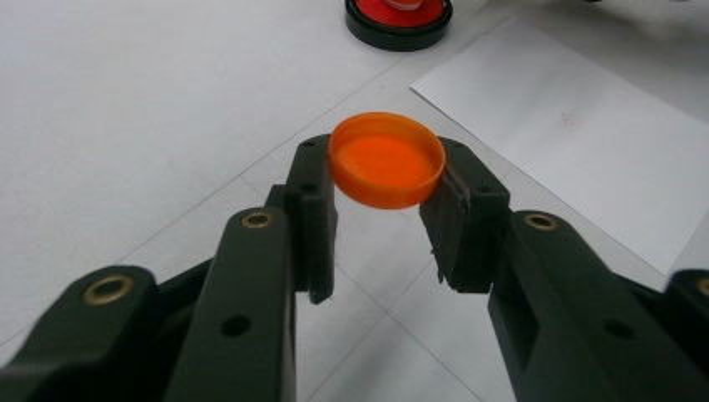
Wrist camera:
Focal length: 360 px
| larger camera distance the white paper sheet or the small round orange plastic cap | The white paper sheet. |
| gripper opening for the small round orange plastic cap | 31 mm. |
